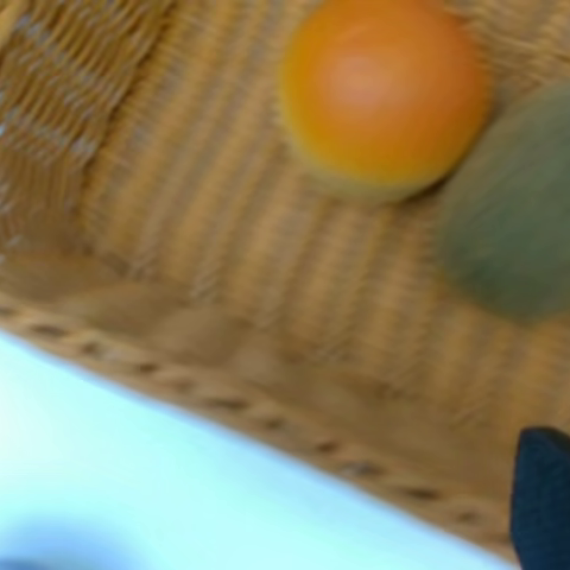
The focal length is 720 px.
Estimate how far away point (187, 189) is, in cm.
25.4
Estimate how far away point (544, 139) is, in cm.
19.6
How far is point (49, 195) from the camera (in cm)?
24.1
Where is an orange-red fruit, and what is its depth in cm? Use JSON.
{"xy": [382, 88], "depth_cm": 20.8}
